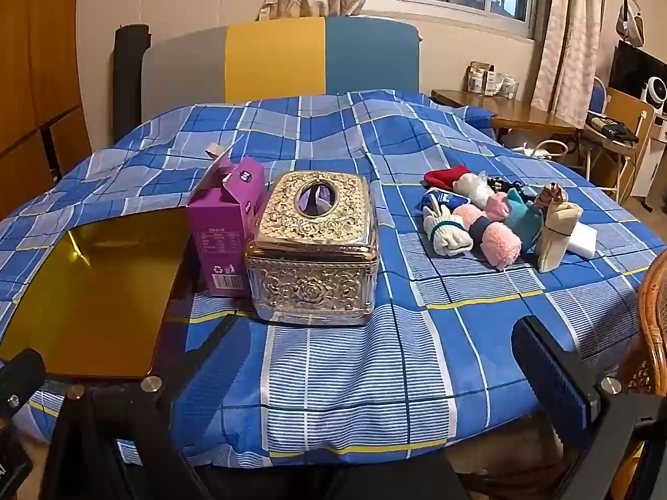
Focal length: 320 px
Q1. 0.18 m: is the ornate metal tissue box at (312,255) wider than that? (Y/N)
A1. N

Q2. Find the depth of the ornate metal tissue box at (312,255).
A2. Approx. 26 cm

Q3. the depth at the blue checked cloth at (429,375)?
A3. Approx. 27 cm

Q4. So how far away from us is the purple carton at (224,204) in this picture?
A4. Approx. 27 cm

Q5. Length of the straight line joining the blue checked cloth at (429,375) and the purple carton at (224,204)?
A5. Approx. 25 cm

